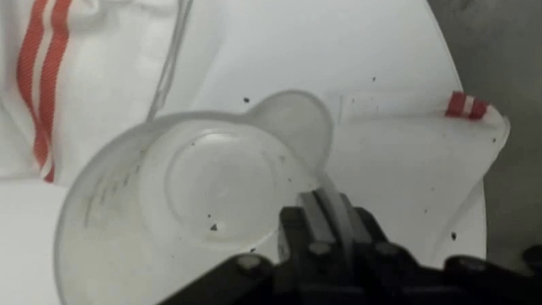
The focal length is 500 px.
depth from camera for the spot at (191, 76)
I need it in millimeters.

310

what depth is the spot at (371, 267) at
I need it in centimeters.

12.5

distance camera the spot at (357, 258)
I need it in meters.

0.134

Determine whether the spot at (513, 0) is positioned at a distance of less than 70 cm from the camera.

no

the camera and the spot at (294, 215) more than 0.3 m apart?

no

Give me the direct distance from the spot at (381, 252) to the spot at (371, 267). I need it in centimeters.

0.7

